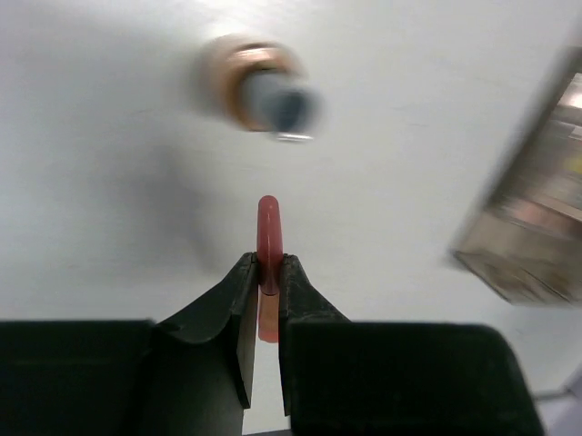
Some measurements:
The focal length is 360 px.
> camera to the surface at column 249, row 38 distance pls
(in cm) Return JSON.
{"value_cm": 18.5}
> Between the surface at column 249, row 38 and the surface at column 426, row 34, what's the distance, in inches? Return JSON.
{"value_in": 4.3}
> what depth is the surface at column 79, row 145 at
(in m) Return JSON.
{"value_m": 0.186}
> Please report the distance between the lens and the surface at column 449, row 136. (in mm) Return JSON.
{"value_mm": 256}
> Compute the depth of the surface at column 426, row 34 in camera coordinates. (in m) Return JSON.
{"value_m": 0.213}
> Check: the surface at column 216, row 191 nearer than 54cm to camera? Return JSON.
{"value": true}
